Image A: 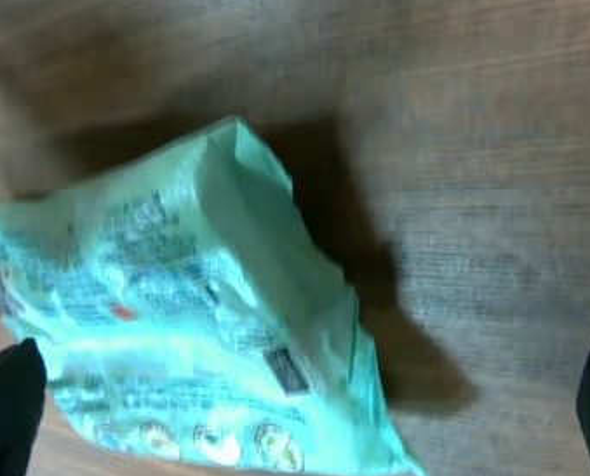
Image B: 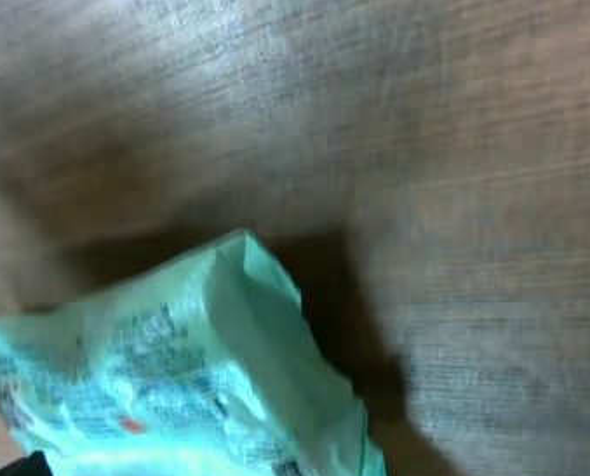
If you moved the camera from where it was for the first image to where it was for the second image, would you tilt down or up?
up

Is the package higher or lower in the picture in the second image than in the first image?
lower

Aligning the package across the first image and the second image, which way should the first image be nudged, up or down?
down

